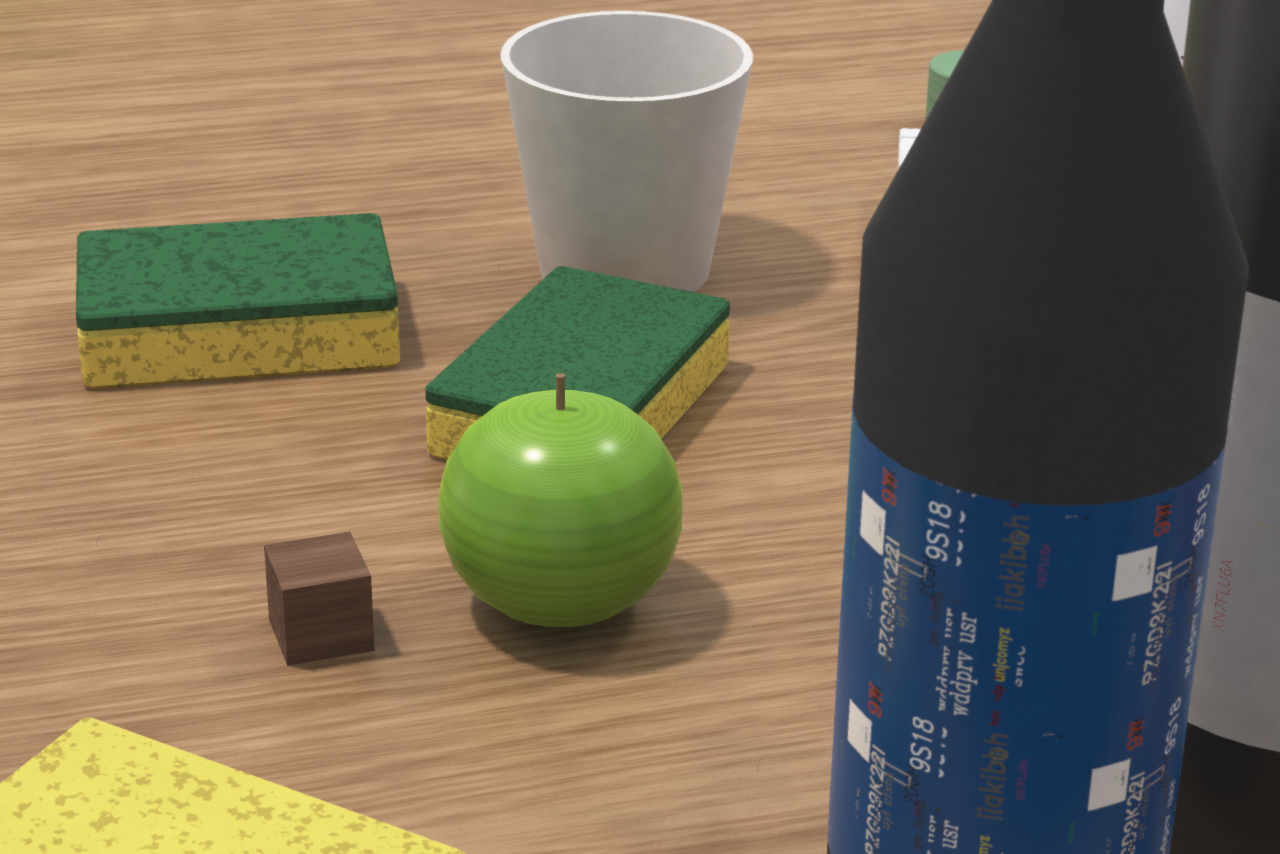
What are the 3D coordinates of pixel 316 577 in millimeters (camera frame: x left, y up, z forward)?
(88, -41, 711)

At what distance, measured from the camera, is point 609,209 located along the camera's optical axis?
0.89 m

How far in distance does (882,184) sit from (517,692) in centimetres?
36.9

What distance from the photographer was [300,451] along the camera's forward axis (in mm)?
822

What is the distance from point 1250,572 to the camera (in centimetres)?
60.2

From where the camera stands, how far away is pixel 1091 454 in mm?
497

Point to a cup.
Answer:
(626, 153)

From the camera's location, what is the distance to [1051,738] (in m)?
0.53

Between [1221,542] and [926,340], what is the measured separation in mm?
139

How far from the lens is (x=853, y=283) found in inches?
36.78

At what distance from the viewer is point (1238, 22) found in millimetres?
555

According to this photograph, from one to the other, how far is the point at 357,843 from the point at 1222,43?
0.847 ft

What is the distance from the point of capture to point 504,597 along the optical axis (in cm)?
71.3

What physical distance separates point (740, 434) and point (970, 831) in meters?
0.31

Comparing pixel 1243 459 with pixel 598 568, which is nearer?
pixel 1243 459

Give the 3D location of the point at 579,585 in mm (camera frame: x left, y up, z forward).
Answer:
(16, -43, 705)

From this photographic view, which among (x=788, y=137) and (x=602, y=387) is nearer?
(x=602, y=387)

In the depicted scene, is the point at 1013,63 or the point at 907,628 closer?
the point at 1013,63
